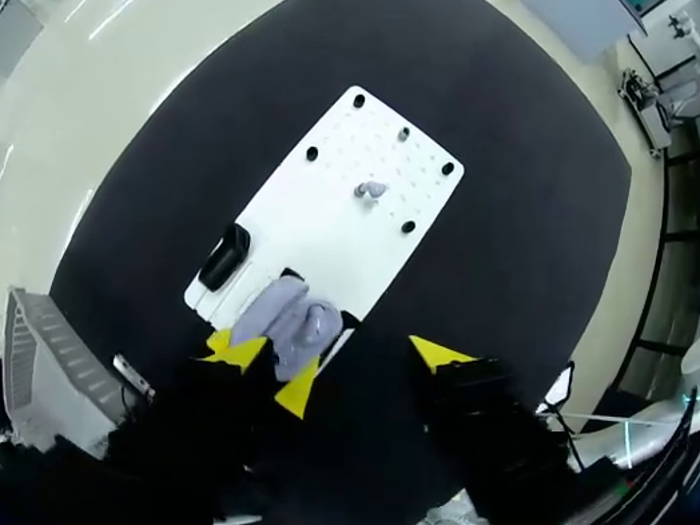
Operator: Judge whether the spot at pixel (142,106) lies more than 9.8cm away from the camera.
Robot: yes
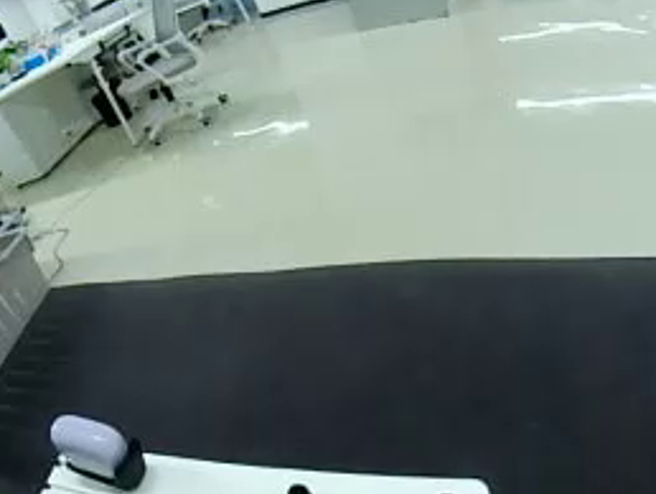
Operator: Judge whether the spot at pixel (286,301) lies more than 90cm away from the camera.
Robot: no
